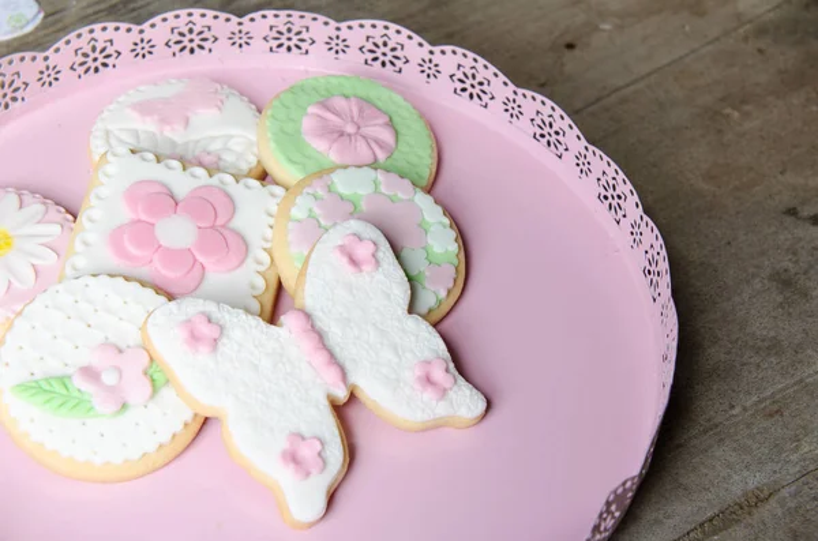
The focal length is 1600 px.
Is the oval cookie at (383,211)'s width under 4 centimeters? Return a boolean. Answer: false
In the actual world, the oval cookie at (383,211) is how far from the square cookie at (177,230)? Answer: 6.3 centimeters
